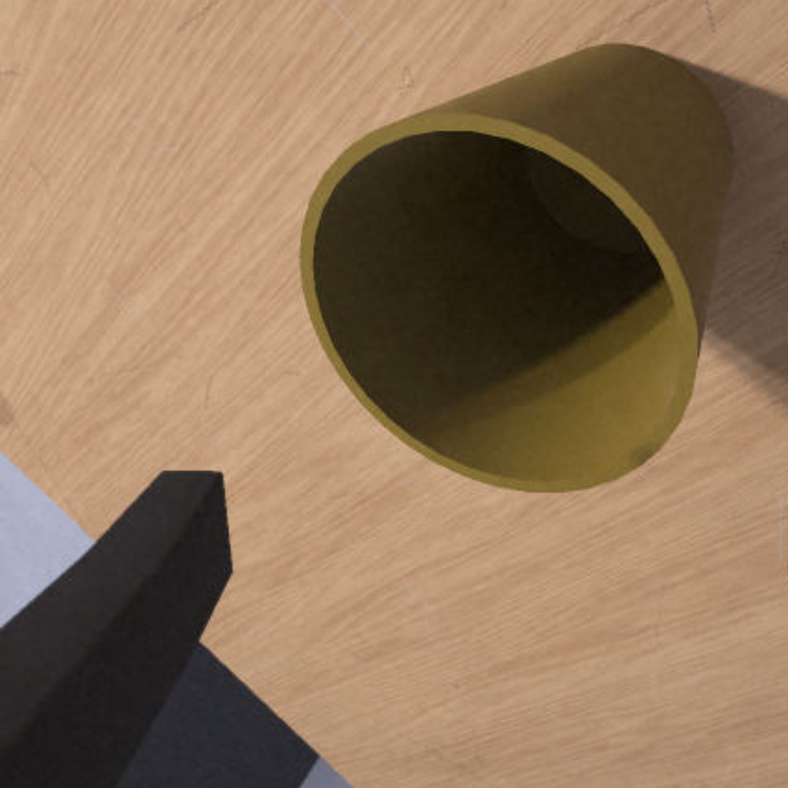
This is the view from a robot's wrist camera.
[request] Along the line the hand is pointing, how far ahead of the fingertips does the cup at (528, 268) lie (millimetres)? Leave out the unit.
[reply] 110
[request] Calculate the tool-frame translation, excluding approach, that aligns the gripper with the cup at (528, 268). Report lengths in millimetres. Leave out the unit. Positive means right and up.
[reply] 4, 11
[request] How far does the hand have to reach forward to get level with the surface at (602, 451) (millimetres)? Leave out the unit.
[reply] 48
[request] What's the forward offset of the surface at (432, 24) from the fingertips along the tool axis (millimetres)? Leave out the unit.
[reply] 133
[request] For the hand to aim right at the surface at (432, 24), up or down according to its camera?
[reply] up
